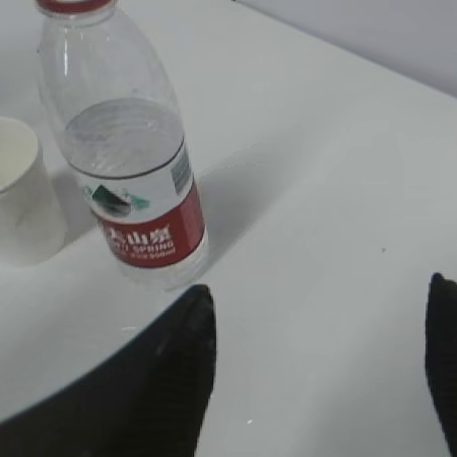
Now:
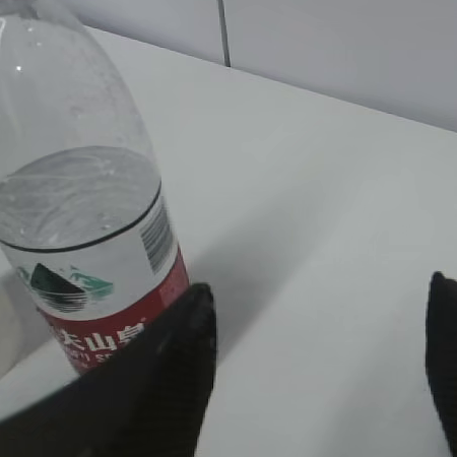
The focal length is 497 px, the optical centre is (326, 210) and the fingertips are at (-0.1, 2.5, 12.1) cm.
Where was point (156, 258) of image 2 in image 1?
[180, 185]
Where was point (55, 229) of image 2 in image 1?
[113, 163]
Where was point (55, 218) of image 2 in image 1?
[113, 156]
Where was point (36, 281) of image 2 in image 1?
[96, 196]
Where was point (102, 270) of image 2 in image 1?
[143, 192]
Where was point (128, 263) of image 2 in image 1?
[161, 189]
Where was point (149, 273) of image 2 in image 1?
[174, 196]
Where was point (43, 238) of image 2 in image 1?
[104, 168]
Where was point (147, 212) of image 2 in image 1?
[175, 155]
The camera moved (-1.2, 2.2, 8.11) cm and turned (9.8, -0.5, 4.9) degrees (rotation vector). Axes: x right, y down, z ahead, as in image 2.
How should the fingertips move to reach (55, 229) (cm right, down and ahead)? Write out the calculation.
Match in image 1: (113, 163)
Lens distortion: small
Without the rotation = (113, 163) rotated by (-9.8, 0.5, -4.9) degrees = (118, 266)
Shift in x = 118 - 55 = 63 px
Pixels from centre = 118 - 326 = -208 px
Depth = (focal length · move right - pixels from centre · move ahead) / shift = (497 · (-1.2) - (-208) · 8.11) / 63 = (-596.4 - (-1686.88)) / 63 = 1090.48 / 63 = 17.3 cm
Right of the camera = (x - centre x) · depth / focal length = (55 - 326) · 17.3 / 497 = -9.4 cm
Down from the camera = (y - centre y) · depth / focal length = (229 - 210) · 17.3 / 497 = 0.7 cm
From the fingertips = (right, down, depth) - fingertips = (-9.4, 0.7, 17.3) - (-0.1, 2.5, 12.1) = (-9.3, -1.8, 5.2) cm
Between the fingers? no
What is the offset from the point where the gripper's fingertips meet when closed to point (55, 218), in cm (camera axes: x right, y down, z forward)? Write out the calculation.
Match in image 1: (113, 156)
Lens distortion: small
Without the rotation = (113, 156) rotated by (-9.8, 0.5, -4.9) degrees = (118, 259)
Shift in x = 118 - 55 = 63 px
Pixels from centre = 118 - 326 = -208 px
Depth = (focal length · move right - pixels from centre · move ahead) / shift = (497 · (-1.2) - (-208) · 8.11) / 63 = (-596.4 - (-1686.88)) / 63 = 1090.48 / 63 = 17.3 cm
Right of the camera = (x - centre x) · depth / focal length = (55 - 326) · 17.3 / 497 = -9.4 cm
Down from the camera = (y - centre y) · depth / focal length = (218 - 210) · 17.3 / 497 = 0.3 cm
From the fingertips = (right, down, depth) - fingertips = (-9.4, 0.3, 17.3) - (-0.1, 2.5, 12.1) = (-9.3, -2.2, 5.2) cm
Between the fingers? no
